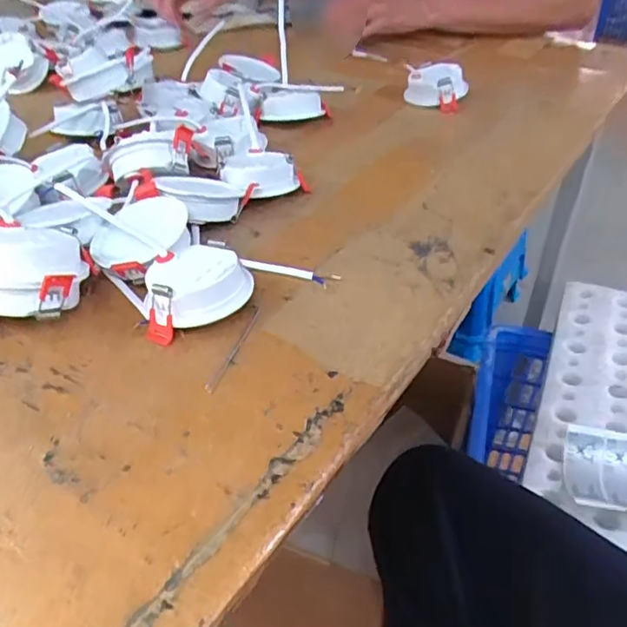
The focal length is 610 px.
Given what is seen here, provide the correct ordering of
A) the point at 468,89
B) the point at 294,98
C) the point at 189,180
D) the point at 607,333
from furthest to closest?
1. the point at 607,333
2. the point at 468,89
3. the point at 294,98
4. the point at 189,180

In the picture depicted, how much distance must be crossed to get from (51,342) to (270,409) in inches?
5.93

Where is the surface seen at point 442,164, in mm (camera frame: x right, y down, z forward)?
(120, -138, 565)

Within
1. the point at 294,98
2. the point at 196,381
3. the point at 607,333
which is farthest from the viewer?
the point at 607,333

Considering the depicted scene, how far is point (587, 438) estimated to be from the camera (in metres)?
0.71

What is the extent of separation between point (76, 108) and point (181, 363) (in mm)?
359

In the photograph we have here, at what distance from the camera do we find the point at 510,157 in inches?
24.21

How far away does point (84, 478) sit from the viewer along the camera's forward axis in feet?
0.97

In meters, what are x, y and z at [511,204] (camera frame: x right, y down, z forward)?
(0.168, -0.093, 0.516)

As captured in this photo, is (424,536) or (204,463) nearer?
(204,463)

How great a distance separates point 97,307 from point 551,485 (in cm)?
54.3

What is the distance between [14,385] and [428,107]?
1.756 ft

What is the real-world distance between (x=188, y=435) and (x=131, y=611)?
0.311 feet

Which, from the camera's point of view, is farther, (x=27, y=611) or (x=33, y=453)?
(x=33, y=453)

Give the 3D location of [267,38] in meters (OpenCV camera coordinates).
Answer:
(-0.069, -0.407, 0.900)

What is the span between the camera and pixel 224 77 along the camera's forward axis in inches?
25.50

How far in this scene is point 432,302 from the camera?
413mm

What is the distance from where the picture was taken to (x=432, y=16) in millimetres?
881

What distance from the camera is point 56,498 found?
28.6cm

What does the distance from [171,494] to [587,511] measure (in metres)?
0.53

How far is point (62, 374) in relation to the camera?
0.36 metres

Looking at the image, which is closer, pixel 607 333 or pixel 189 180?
pixel 189 180

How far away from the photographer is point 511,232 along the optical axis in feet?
1.58
